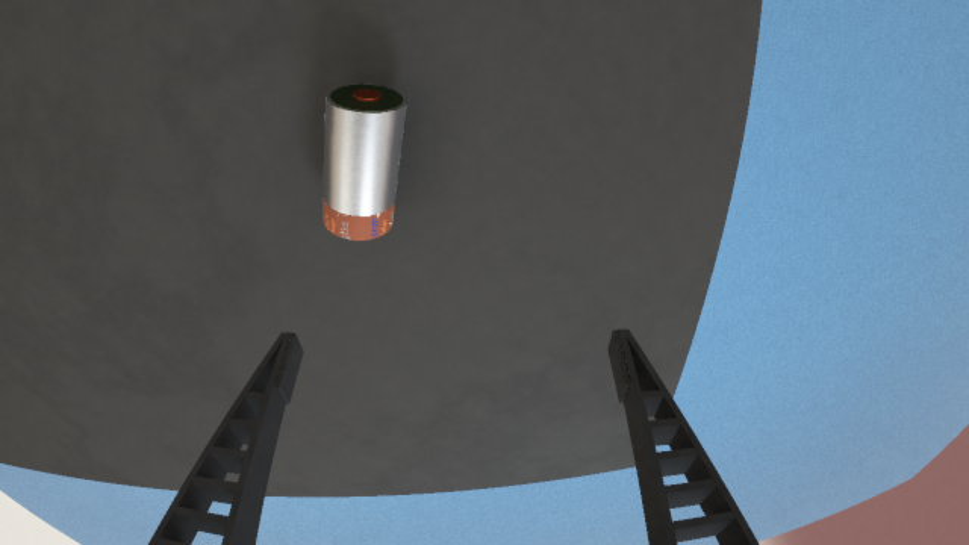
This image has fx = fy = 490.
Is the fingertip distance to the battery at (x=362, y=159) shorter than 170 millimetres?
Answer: Yes.
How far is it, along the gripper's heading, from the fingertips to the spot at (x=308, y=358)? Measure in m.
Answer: Around 0.098 metres to go.
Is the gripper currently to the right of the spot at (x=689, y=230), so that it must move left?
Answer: No.
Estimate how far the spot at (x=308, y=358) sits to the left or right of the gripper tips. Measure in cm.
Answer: About 10.8 centimetres to the left, I think.
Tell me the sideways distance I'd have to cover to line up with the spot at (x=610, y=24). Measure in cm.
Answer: Estimate: 6.5 centimetres to the right.
